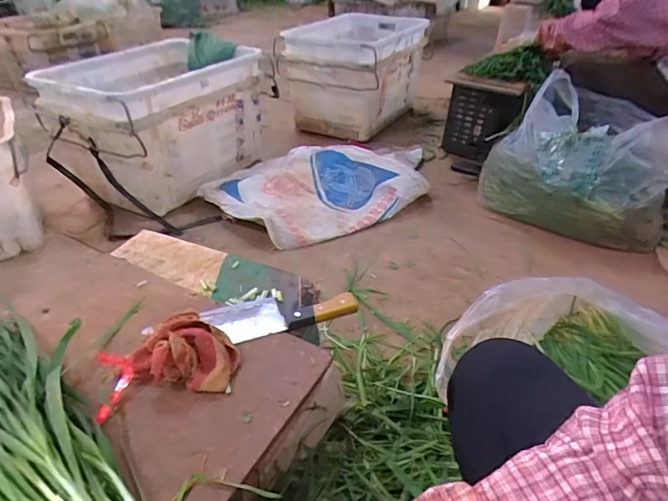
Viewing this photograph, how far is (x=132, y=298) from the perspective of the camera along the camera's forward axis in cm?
63.0

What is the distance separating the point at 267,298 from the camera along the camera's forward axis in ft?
2.047

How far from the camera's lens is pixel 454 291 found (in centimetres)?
120.8

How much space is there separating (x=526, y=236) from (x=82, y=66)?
1504mm

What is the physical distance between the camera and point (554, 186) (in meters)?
1.280

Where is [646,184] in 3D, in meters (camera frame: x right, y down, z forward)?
(0.840, -0.178, 1.221)

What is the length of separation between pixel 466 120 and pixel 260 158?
31.19 inches

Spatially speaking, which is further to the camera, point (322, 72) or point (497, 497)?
point (322, 72)

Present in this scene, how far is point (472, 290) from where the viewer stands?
1.212 metres

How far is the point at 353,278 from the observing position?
1244 mm

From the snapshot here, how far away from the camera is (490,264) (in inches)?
50.44

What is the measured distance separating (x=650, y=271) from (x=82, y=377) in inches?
53.40

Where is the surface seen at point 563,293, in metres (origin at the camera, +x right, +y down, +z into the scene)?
(0.437, 0.081, 0.866)

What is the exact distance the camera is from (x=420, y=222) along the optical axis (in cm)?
144.2

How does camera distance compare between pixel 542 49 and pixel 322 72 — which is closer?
pixel 542 49

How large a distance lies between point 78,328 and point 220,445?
26.5 centimetres

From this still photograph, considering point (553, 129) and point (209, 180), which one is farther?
point (209, 180)

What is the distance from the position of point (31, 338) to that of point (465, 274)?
3.304 ft

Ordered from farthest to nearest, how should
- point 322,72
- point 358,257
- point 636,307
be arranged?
point 322,72
point 358,257
point 636,307

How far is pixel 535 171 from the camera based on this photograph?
1337mm

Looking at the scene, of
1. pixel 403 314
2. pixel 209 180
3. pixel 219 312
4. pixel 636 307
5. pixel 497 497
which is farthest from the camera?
pixel 209 180

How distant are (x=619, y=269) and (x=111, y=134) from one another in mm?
1467

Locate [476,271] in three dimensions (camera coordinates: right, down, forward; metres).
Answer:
(0.396, 0.058, 1.265)
